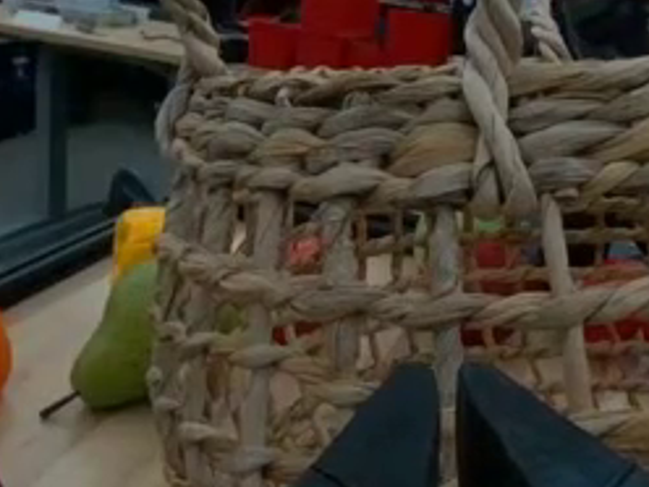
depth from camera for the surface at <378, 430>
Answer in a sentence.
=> The range from the camera to the surface at <378, 430> is 8 cm.
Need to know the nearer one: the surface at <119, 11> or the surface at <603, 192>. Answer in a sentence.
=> Comparing the surface at <119, 11> with the surface at <603, 192>, the nearer to the camera is the surface at <603, 192>.
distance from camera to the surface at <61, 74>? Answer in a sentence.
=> The surface at <61, 74> sits 285 cm from the camera.
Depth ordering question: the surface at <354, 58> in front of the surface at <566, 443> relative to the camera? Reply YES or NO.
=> NO.
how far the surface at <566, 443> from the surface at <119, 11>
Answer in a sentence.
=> Taking depth into account, the surface at <566, 443> and the surface at <119, 11> are 296 cm apart.
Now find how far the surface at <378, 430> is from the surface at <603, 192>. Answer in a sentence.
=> The estimated distance from the surface at <378, 430> to the surface at <603, 192> is 7 cm.
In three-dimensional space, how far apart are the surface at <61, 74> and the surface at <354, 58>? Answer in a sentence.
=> distance from the surface at <61, 74> to the surface at <354, 58> is roughly 111 cm
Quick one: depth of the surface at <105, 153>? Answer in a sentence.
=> Measured from the camera, the surface at <105, 153> is 362 cm away.
